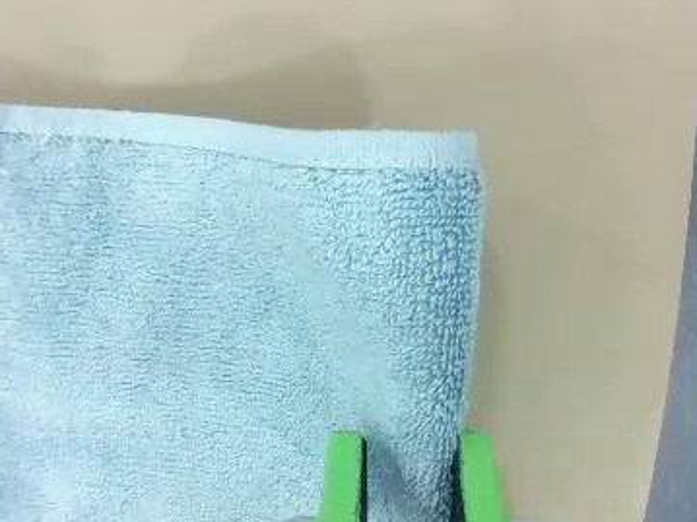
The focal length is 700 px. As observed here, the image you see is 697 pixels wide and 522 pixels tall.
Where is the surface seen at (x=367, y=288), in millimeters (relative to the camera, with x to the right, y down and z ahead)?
(4, 6, 153)

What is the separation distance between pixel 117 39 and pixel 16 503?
0.435ft

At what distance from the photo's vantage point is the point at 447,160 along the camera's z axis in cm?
14.5

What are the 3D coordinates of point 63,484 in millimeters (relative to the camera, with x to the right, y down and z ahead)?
(-78, 59, 174)

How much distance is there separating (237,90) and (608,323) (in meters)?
0.127

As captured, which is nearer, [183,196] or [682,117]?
[183,196]

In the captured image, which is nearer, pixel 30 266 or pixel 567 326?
pixel 30 266

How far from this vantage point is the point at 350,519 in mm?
114

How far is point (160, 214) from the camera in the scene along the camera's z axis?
0.568 ft

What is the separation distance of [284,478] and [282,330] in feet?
0.125

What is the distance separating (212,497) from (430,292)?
7.9 cm

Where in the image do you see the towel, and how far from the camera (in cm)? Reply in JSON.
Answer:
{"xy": [195, 377], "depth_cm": 17.1}

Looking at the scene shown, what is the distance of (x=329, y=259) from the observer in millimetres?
156

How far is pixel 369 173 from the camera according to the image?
0.491 feet

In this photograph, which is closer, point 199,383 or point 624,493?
point 199,383

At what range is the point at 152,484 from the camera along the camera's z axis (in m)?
0.173

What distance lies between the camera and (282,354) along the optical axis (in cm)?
16.7

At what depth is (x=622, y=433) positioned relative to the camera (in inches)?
8.13
